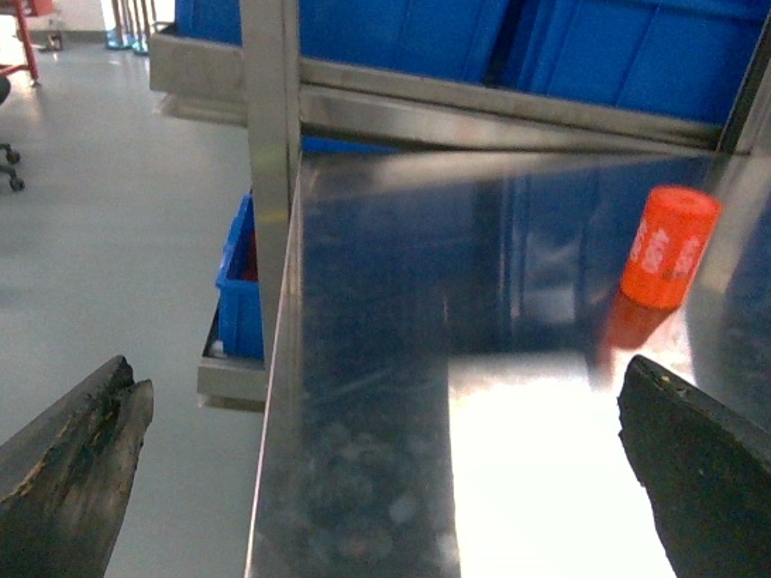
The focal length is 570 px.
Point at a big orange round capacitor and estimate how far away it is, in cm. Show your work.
Pixel: (681, 214)
Edge pixels: (650, 306), (689, 189)
Size in the image = sqrt((689 - 650)**2 + (306 - 189)**2) = 123 px
Actual size ~ 9.2 cm
Distance from the camera = focal length * actual size / size in the image = 570 * 9.2 / 123 = 42.6 cm
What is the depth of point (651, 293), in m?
0.432
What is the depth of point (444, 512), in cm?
28.7
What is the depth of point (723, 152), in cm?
74.6
